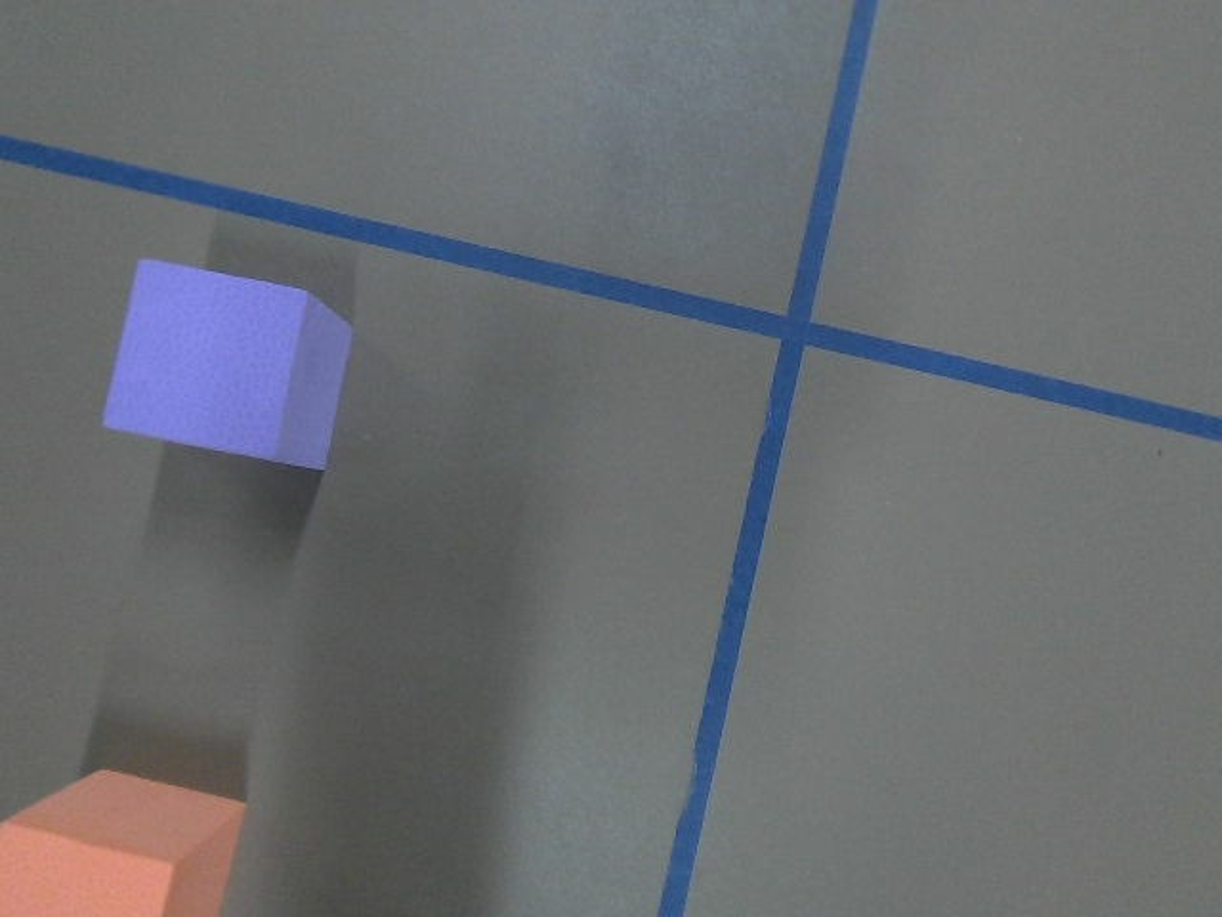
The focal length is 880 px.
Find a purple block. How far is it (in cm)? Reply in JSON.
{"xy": [231, 363], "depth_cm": 30.8}
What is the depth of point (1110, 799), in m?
0.366
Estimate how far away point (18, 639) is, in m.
0.357
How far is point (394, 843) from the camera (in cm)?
35.6
